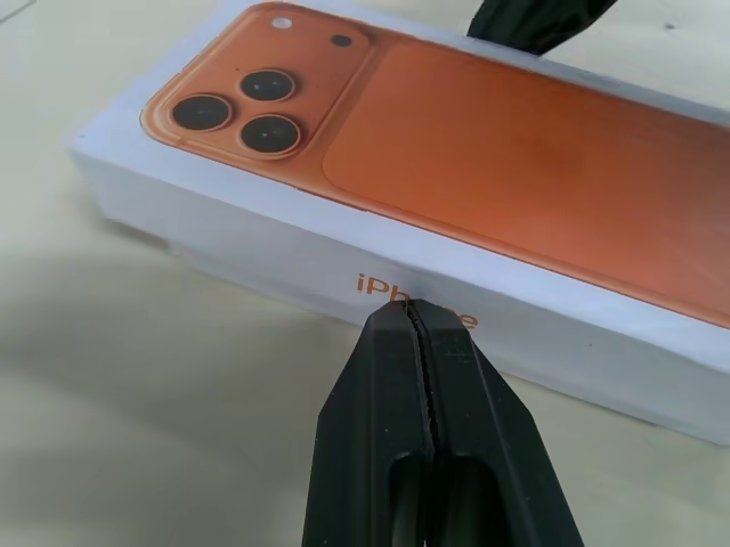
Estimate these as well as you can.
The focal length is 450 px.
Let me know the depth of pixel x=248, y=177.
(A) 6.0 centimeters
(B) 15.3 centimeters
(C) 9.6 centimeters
(C) 9.6 centimeters
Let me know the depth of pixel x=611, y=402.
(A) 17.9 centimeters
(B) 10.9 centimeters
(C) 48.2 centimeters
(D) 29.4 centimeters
(B) 10.9 centimeters
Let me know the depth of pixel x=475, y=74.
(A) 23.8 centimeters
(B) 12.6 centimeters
(B) 12.6 centimeters
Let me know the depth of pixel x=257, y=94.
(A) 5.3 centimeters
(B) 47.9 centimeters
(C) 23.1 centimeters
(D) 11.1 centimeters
(D) 11.1 centimeters
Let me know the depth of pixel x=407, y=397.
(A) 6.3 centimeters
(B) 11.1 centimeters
(A) 6.3 centimeters
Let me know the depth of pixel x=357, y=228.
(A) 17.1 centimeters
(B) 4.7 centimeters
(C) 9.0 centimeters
(C) 9.0 centimeters
